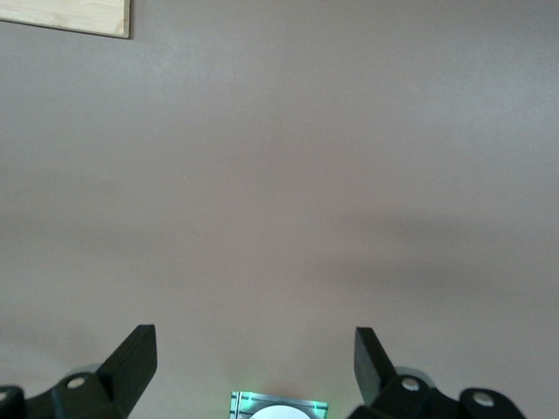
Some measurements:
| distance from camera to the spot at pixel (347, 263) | 23.2 inches |
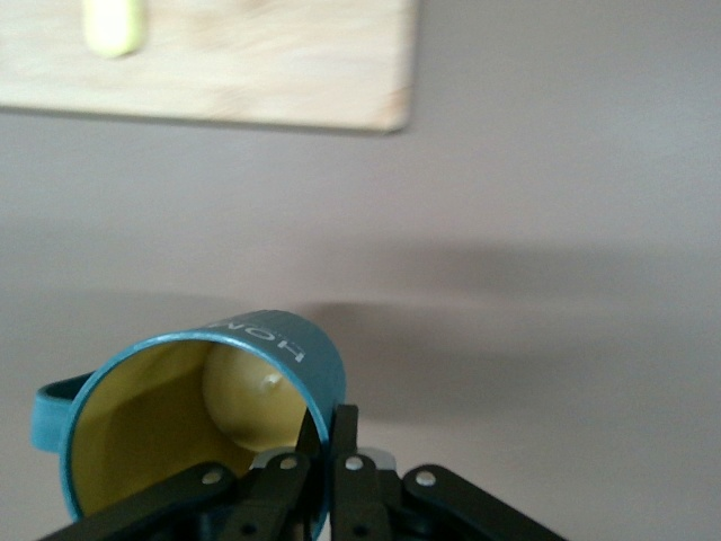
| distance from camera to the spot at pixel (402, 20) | 9.3 inches |
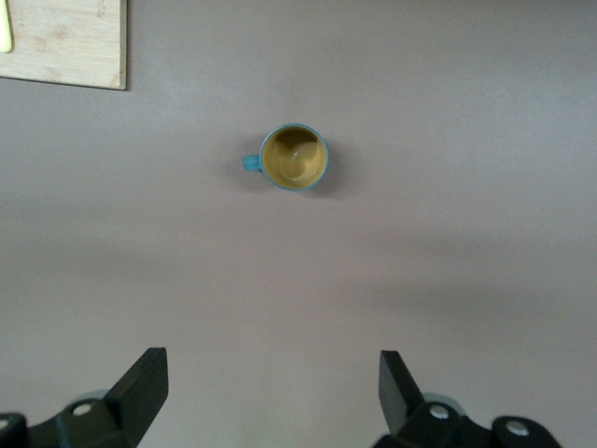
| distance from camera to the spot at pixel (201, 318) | 23.1 inches |
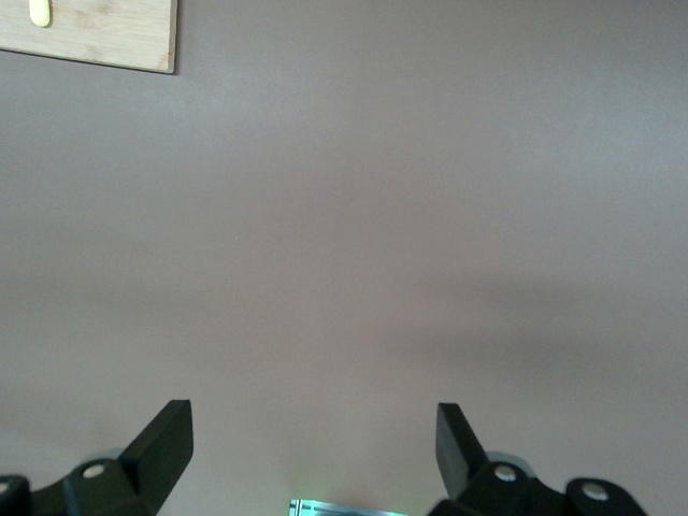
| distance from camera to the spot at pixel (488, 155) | 21.2 inches |
